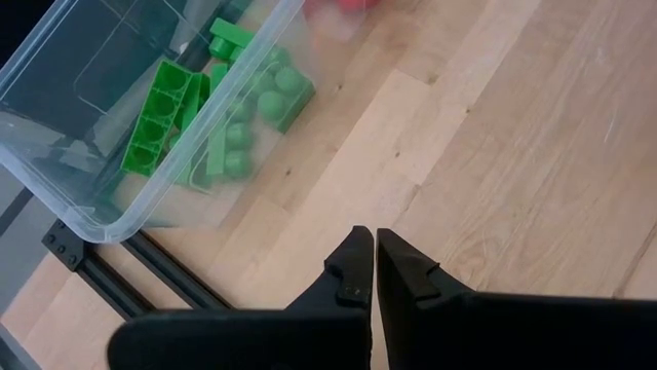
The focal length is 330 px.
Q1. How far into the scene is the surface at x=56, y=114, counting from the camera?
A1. 13 in

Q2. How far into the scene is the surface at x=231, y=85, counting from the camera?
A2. 9 in

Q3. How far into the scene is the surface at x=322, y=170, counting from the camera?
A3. 14 in

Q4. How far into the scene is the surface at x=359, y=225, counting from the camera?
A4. 13 in

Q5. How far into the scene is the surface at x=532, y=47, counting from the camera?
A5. 13 in

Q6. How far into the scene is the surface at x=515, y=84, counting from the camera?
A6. 13 in

